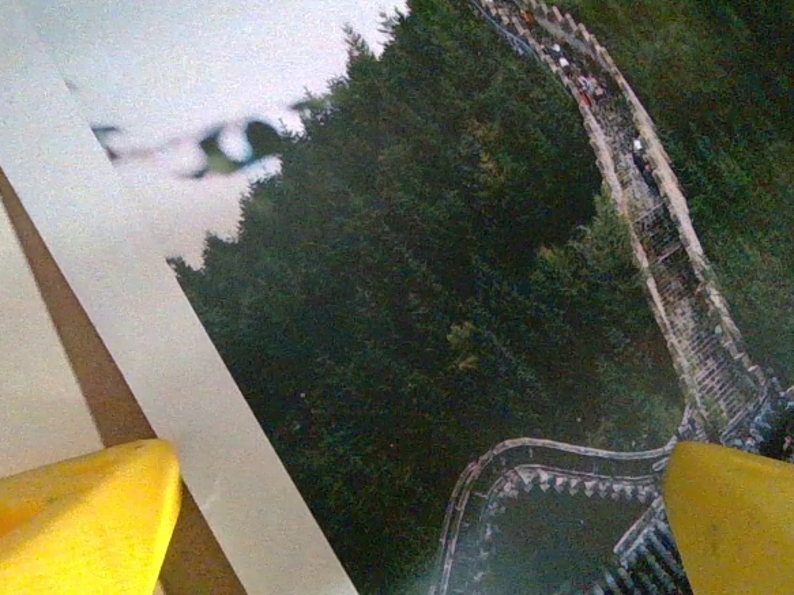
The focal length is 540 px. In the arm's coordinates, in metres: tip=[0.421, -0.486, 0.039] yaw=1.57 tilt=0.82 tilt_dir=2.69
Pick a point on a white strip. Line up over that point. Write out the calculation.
White strip: at (49, 153)
Where the gripper would land: (379, 458)
Error right in the picture ≈ -0.066 m
Error up in the picture ≈ 0.056 m
Picture right, in the arm's axes = (cos(yaw), sin(yaw)) = (cos(1.57), sin(1.57)) = (0.001, 1.000)
Picture up, in the arm's axes = (-sin(yaw), cos(yaw)) = (-1.000, 0.001)
Move = error right × picture right + error up × picture up = -0.066 × (0.001, 1.000) + 0.056 × (-1.000, 0.001) = (-0.056, -0.066) m
New position = tip + move = (0.421, -0.486) + (-0.056, -0.066) = (0.365, -0.552) m
Distance to move = √((-0.056)² + (-0.066)²) = 0.087 m
Already lined up (within 0.02 m)? 0.087 ≥ 0.02, so no
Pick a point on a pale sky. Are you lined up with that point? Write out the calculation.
Pale sky: at (179, 37)
Where the gripper would land: (379, 458)
Error right in the picture ≈ -0.047 m
Error up in the picture ≈ 0.086 m
Picture right, in the arm's axes = (cos(yaw), sin(yaw)) = (cos(1.57), sin(1.57)) = (0.001, 1.000)
Picture up, in the arm's axes = (-sin(yaw), cos(yaw)) = (-1.000, 0.001)
Move = error right × picture right + error up × picture up = -0.047 × (0.001, 1.000) + 0.086 × (-1.000, 0.001) = (-0.086, -0.047) m
New position = tip + move = (0.421, -0.486) + (-0.086, -0.047) = (0.335, -0.533) m
Distance to move = √((-0.086)² + (-0.047)²) = 0.098 m
Lined up (within 0.02 m)? 0.098 ≥ 0.02, so no
